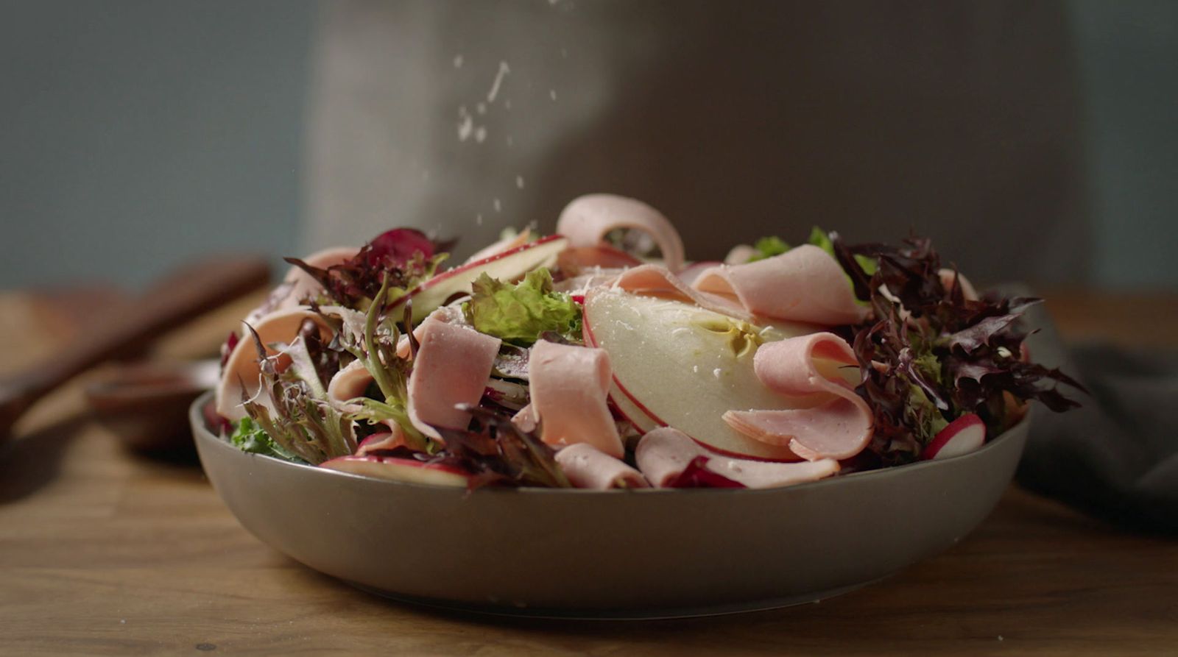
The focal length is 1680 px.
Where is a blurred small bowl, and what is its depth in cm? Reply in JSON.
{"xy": [151, 403], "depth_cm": 64.7}
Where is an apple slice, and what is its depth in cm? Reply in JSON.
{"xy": [683, 368], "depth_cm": 45.2}
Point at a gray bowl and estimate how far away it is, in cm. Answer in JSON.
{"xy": [608, 535], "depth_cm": 41.1}
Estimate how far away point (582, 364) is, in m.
0.42
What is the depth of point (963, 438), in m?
0.46
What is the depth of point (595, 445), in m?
0.43
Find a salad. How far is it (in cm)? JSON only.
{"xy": [622, 359], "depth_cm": 45.2}
